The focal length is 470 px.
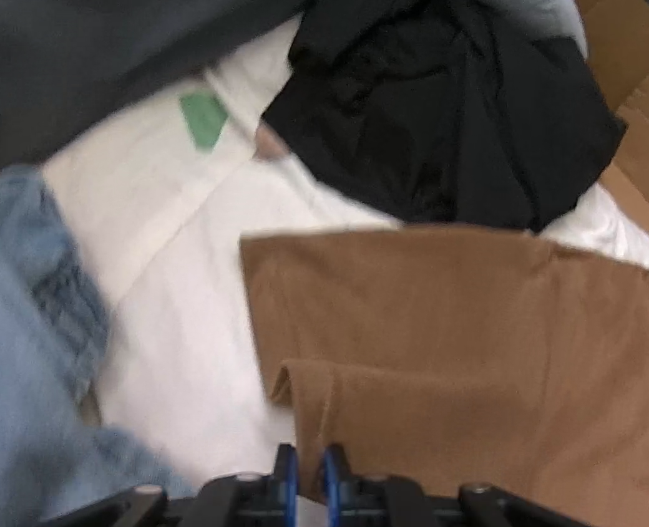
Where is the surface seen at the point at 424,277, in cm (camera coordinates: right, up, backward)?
(5.1, -0.7, -23.1)

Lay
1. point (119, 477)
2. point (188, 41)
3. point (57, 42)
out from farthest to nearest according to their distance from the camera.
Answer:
point (188, 41), point (57, 42), point (119, 477)

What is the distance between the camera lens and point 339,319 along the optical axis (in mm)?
220

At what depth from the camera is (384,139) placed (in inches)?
11.70

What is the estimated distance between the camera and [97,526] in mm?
69

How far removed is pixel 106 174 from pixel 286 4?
0.173 metres

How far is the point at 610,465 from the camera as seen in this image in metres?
0.223

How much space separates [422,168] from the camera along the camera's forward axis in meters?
0.294

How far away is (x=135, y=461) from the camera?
0.156m

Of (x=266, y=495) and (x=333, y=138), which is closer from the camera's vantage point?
(x=266, y=495)

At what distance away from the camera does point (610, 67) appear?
432 mm

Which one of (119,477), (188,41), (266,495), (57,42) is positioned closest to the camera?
(266,495)

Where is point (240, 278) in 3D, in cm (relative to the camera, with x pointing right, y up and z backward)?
(-4.4, -0.7, -24.1)

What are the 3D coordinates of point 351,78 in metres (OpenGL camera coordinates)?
(0.019, 0.125, -0.294)

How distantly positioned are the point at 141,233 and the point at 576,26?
1.189 feet

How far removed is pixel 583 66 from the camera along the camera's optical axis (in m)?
0.302

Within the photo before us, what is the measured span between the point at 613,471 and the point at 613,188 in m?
0.366

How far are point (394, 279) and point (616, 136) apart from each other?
25.5 centimetres

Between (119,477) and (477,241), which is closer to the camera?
(119,477)

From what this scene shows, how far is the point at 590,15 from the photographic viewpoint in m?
0.403

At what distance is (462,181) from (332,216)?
0.087 m

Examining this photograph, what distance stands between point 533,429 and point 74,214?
27.9 cm

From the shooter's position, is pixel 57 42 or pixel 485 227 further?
pixel 485 227
